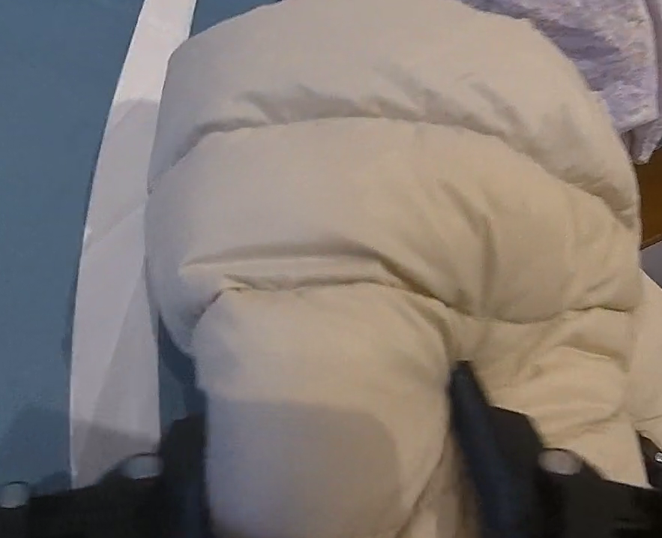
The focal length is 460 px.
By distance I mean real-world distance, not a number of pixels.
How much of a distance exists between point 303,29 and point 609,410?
143mm

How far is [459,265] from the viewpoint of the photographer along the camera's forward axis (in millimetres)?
103

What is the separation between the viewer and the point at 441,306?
105mm

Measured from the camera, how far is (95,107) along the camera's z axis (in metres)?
0.151

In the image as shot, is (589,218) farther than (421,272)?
Yes

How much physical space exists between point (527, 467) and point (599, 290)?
7.1cm

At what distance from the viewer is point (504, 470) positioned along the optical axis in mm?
77

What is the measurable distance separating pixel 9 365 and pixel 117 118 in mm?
99

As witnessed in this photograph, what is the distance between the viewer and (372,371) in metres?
0.092

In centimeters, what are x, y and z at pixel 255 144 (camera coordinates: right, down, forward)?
(-1.8, -3.0, 10.7)

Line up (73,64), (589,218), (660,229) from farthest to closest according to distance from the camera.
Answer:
(660,229) > (73,64) > (589,218)

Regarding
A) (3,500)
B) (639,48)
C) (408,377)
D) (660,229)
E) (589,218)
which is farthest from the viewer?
(660,229)

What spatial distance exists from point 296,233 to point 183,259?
0.092 ft

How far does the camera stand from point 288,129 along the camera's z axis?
0.109 meters

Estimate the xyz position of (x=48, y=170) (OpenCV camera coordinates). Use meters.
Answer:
(-0.094, -0.032, 0.130)

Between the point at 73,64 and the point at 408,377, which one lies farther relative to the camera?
the point at 73,64

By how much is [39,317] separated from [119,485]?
6.7 cm

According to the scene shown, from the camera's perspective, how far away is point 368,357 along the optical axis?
3.64 inches

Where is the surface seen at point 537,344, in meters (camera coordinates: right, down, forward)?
(0.058, 0.022, 0.120)

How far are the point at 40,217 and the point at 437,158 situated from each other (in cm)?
11.8

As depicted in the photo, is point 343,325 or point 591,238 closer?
point 343,325

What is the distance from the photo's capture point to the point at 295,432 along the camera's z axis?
8.7 centimetres

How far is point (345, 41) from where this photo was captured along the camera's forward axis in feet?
0.368
